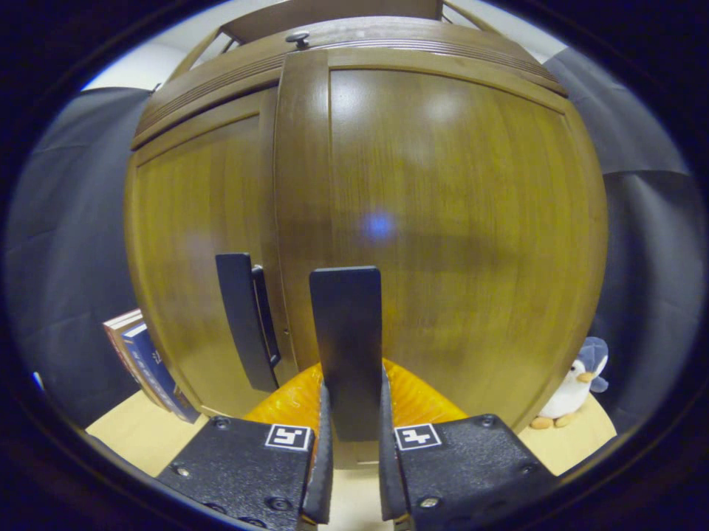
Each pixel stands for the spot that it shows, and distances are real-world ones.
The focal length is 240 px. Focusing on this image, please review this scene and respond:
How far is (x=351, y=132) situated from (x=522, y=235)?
0.438ft

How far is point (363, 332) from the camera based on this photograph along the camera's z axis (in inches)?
4.17

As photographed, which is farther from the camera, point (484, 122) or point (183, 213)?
point (183, 213)

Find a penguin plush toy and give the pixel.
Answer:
[570,388]

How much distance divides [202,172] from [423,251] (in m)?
0.18

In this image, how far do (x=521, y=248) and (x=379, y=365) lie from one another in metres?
0.12

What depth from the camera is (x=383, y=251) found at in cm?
14.1

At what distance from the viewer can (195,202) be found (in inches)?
6.08

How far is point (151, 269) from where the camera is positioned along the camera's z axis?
0.590 feet

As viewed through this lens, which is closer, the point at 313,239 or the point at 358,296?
the point at 358,296

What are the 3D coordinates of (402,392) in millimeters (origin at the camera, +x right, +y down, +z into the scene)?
(24, 70, 98)

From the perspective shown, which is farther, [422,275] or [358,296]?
[422,275]

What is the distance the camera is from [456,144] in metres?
0.12

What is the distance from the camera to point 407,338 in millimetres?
153

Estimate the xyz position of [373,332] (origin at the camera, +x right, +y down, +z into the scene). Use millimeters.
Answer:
(9, 36, 106)

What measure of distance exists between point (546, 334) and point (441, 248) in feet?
0.43

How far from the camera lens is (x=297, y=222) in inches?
5.56

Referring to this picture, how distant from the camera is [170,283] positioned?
0.18m
